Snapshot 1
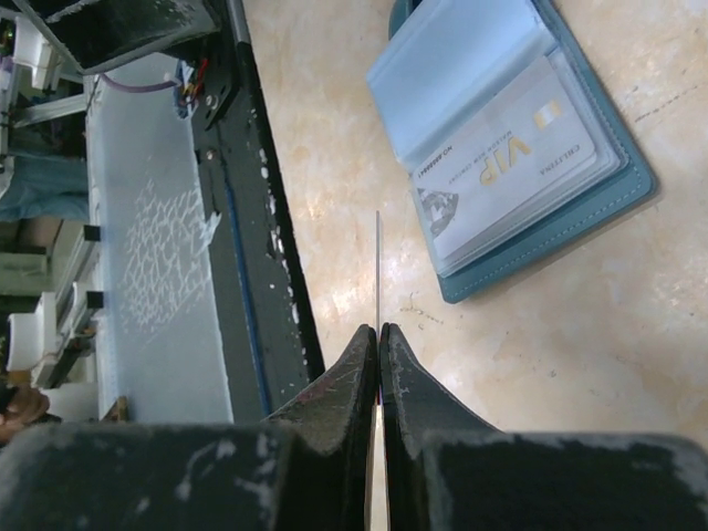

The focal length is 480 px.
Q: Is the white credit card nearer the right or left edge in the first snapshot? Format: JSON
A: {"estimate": "right"}
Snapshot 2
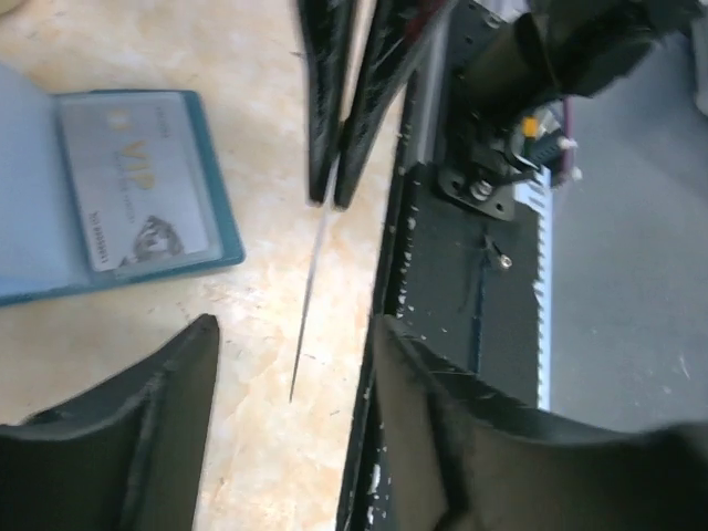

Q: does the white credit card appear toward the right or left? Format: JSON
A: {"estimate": "left"}
